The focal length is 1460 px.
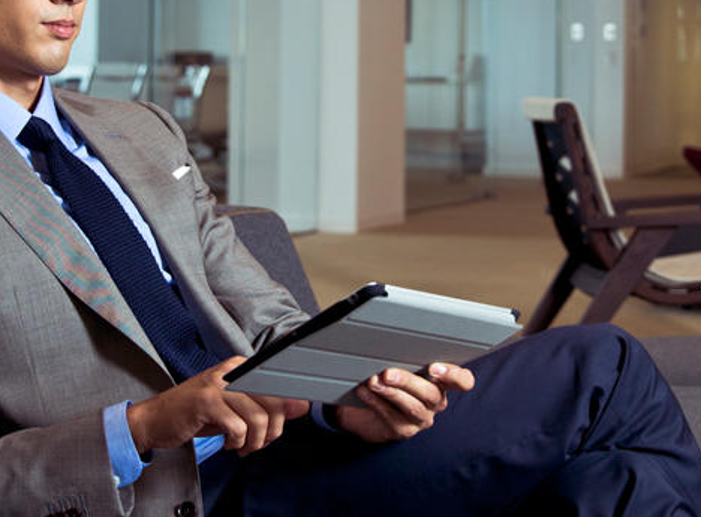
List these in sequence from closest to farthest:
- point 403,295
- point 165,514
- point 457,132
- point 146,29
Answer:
1. point 403,295
2. point 165,514
3. point 146,29
4. point 457,132

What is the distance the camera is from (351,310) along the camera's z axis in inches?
50.1

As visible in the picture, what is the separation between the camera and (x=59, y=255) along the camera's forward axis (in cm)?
157

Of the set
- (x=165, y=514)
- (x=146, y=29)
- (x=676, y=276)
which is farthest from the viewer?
(x=146, y=29)

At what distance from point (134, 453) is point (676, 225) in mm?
3297

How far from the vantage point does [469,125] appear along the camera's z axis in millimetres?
11120

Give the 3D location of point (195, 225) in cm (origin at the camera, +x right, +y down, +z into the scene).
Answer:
(-20, -4, 187)

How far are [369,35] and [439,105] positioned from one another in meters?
1.65

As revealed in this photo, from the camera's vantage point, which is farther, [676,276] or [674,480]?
[676,276]

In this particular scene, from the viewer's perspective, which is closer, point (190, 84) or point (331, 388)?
point (331, 388)

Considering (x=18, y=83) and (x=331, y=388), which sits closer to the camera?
(x=331, y=388)

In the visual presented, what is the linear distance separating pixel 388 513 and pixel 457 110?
9354 millimetres

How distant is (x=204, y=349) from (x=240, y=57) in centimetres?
648

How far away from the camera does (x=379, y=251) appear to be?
7992 mm

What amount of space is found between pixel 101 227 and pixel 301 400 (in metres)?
0.36

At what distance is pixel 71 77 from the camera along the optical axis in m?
6.75

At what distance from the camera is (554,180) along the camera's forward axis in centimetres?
477

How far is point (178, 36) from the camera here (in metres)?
7.44

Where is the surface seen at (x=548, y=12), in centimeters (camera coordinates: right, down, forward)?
(176, -218, 1290)

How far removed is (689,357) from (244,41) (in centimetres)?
537

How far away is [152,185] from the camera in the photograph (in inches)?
71.9

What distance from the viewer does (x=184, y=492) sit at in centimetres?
155

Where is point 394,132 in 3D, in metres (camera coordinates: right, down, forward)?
(0.29, -0.81, 9.44)
